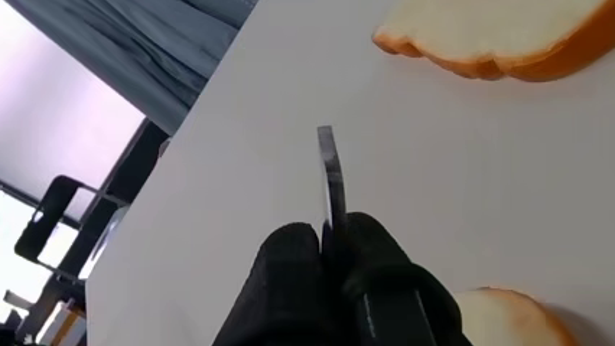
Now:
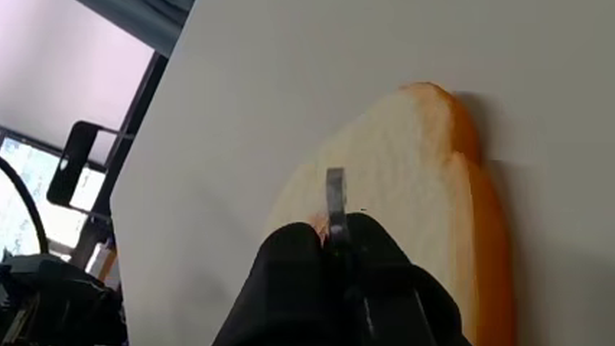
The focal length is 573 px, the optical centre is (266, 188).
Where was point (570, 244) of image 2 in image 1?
out of view
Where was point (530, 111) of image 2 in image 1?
out of view
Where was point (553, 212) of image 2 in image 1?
out of view
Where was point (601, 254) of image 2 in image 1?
out of view
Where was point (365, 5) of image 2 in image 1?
[419, 155]
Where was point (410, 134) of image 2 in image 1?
out of view
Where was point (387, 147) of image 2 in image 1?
out of view
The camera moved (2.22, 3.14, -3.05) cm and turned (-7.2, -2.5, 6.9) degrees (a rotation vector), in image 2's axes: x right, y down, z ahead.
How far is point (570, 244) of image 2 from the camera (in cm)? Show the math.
Same point in image 1: out of view, so can't triangulate
Depth ≈ 11.9 cm
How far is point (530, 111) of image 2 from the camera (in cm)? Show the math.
Same point in image 1: out of view, so can't triangulate
Depth ≈ 14.2 cm
